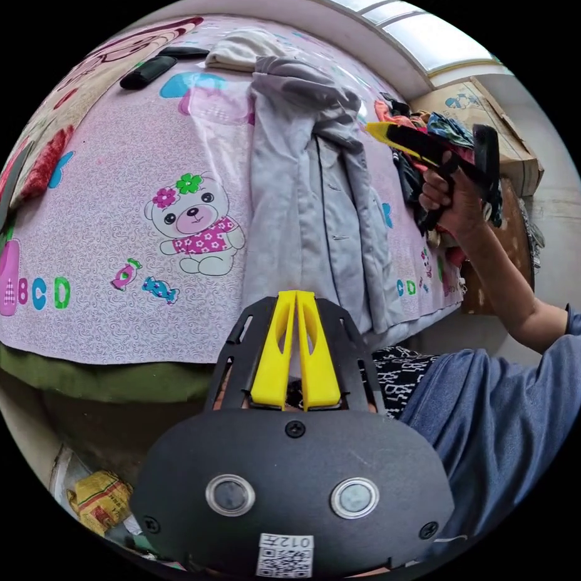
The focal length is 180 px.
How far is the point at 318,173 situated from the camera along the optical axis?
0.238 m

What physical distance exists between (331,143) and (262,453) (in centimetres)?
39.2

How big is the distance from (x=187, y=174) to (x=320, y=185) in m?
0.186

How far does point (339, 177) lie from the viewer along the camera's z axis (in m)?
0.265

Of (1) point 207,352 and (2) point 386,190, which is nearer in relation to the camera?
(1) point 207,352

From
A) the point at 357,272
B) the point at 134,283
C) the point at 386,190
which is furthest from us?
the point at 386,190

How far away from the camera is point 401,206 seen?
403 millimetres

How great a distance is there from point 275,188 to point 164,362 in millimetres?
250

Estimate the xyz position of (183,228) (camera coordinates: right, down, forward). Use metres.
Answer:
(-0.115, -0.068, 0.164)

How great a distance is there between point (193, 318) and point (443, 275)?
88.2cm

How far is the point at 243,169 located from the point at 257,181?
27mm

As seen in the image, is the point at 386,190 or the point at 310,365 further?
the point at 386,190

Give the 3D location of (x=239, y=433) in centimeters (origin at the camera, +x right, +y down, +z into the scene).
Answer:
(-1.6, 4.5, 4.3)

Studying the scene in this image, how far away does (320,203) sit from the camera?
0.779 feet

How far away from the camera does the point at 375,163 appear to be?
35.5cm

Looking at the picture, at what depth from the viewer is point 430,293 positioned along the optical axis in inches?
18.78

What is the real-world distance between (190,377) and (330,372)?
174 millimetres

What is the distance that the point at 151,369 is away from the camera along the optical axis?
0.481 ft

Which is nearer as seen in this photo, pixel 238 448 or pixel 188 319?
pixel 238 448

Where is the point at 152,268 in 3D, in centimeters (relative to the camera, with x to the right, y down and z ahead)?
(-14.8, -2.5, 15.4)

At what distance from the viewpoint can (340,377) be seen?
67 millimetres

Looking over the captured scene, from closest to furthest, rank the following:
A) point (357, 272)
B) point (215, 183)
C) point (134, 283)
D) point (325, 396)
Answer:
1. point (325, 396)
2. point (134, 283)
3. point (215, 183)
4. point (357, 272)

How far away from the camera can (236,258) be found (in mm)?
194
